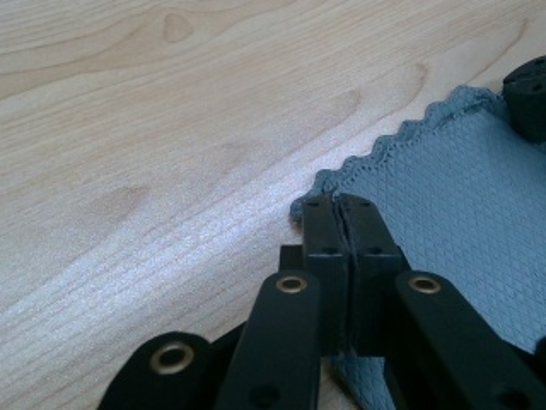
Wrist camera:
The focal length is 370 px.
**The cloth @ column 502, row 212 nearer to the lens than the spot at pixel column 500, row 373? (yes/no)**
No

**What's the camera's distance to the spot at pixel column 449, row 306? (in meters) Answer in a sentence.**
The spot at pixel column 449, row 306 is at a depth of 0.062 m.

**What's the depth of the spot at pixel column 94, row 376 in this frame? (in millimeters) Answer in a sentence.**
The spot at pixel column 94, row 376 appears at a camera distance of 95 mm.

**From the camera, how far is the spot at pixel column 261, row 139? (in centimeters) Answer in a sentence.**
Looking through the camera, the spot at pixel column 261, row 139 is about 12.5 cm away.

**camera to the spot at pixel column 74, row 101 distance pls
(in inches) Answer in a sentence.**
The camera is separated from the spot at pixel column 74, row 101 by 5.0 in.

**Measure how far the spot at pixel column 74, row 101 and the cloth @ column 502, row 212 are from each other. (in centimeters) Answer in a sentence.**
From the spot at pixel column 74, row 101 to the cloth @ column 502, row 212 it is 13.8 cm.

